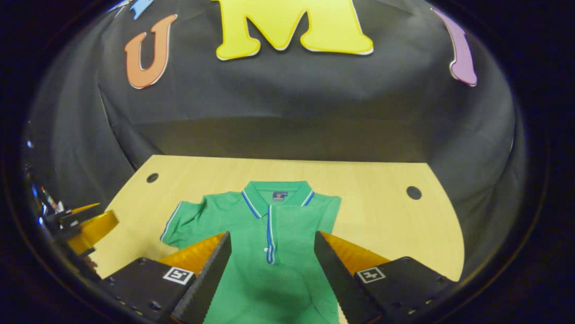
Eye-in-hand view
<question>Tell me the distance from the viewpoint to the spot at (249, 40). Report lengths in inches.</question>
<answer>10.7 in</answer>
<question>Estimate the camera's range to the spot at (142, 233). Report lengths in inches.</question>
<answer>10.7 in</answer>
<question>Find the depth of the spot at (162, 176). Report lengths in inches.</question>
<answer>18.2 in</answer>
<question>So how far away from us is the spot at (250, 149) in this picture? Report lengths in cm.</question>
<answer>50.0 cm</answer>
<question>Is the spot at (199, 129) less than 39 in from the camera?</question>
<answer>yes</answer>
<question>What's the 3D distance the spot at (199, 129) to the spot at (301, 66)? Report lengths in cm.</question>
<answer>35.3 cm</answer>
